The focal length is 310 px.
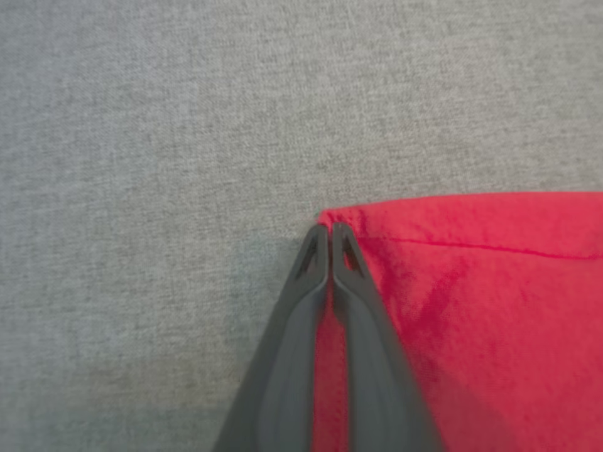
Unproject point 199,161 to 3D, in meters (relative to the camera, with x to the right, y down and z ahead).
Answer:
(-0.032, -0.021, 0.099)

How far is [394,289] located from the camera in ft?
0.29

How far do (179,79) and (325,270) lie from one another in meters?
0.08

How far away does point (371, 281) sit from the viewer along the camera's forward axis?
7.6 cm

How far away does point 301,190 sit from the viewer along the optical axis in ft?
0.32

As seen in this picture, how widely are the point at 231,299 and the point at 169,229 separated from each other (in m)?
0.03

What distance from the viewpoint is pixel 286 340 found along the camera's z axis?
0.211 feet

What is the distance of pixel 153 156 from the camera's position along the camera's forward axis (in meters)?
0.10

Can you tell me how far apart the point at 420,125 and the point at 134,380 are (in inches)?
4.68

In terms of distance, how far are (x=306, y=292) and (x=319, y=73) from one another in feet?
0.24

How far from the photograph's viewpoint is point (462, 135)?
0.10m

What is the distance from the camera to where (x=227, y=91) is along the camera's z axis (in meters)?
0.10

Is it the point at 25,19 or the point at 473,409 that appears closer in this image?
the point at 473,409

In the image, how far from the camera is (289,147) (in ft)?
0.32

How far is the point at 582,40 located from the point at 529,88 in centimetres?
3.1

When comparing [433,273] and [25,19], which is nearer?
[433,273]

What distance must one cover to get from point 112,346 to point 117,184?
0.05 m

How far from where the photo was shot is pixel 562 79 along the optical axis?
0.316 ft

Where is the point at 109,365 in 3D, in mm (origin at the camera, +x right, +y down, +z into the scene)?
(-58, 42, 95)

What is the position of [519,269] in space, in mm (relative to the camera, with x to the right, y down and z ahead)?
(65, 13, 87)
